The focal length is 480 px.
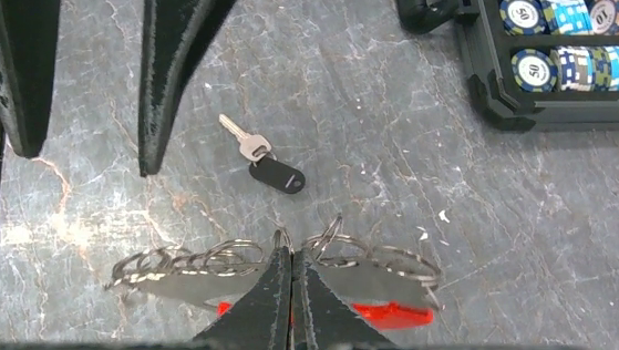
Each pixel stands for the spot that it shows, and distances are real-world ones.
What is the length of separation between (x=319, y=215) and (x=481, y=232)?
0.14 meters

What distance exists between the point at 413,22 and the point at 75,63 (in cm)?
29.8

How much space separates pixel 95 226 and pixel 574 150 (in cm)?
41.5

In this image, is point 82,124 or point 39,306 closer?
point 39,306

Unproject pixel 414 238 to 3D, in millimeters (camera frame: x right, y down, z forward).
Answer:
(85, 52, 388)

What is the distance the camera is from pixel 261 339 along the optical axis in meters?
0.08

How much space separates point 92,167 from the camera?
0.37m

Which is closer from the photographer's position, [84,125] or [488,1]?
[84,125]

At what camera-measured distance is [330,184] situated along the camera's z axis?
395 millimetres

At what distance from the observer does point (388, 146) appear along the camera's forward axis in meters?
0.41

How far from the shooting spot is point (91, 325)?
0.33 meters

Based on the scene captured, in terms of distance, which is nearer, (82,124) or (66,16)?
(82,124)

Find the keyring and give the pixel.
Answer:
(278, 175)

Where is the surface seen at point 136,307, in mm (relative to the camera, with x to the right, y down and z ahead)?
(-126, 97, 340)

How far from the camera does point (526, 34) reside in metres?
0.41

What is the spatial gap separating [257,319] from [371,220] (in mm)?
307

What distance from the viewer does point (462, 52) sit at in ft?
1.43

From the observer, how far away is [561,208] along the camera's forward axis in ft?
1.36
